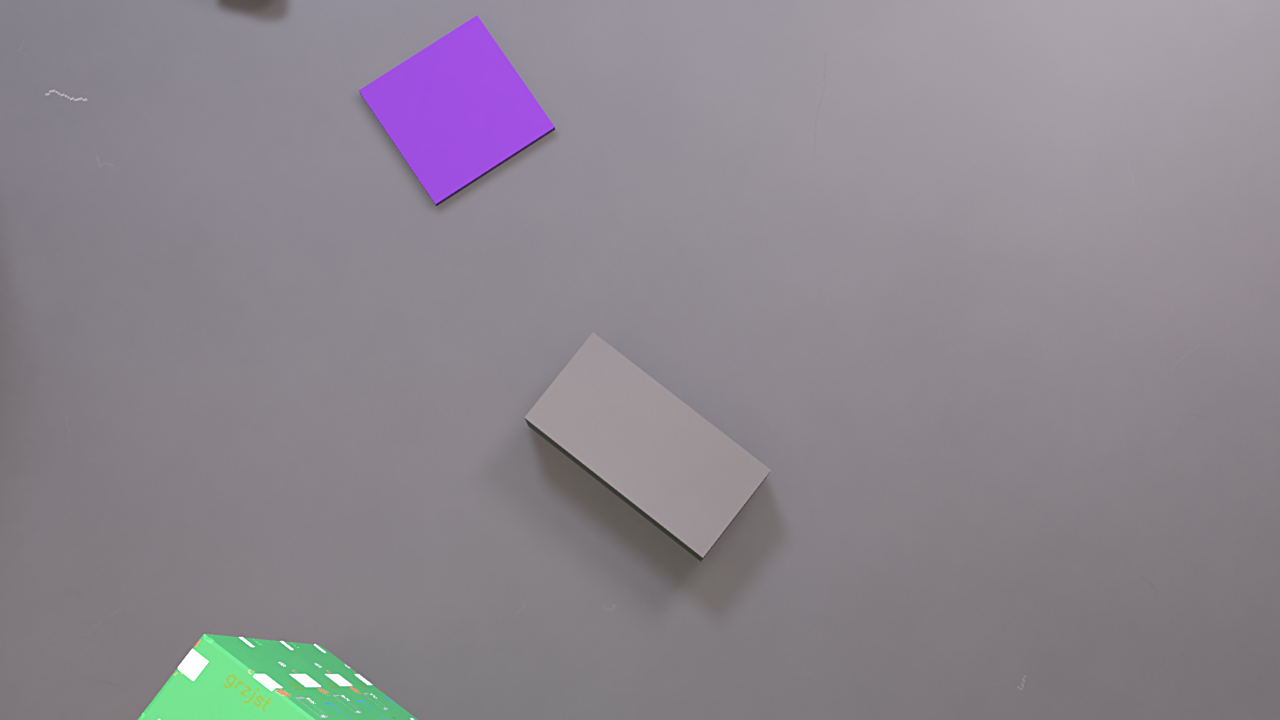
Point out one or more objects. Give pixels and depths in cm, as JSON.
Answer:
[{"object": "block", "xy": [647, 446], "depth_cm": 56.5}]

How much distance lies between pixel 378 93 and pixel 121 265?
0.340 feet

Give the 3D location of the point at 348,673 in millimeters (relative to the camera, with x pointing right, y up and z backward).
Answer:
(-91, -98, -554)

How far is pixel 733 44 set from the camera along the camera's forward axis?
24.02 inches

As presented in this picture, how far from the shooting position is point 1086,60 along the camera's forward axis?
1.998ft

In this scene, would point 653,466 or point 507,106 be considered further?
point 507,106

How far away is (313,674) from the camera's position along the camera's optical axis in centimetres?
49.2

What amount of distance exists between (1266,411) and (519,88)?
0.272 m

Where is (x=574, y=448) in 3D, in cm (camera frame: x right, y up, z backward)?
(-2.1, -2.8, -56.5)

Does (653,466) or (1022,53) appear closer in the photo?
(653,466)

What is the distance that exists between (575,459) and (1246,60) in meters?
0.268

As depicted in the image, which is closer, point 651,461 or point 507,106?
point 651,461

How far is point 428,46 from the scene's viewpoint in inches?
23.90

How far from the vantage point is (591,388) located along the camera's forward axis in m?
0.569

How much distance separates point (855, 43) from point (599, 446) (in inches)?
6.60

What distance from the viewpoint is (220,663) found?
41.8cm

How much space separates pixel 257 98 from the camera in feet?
1.990

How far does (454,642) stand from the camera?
1.885ft
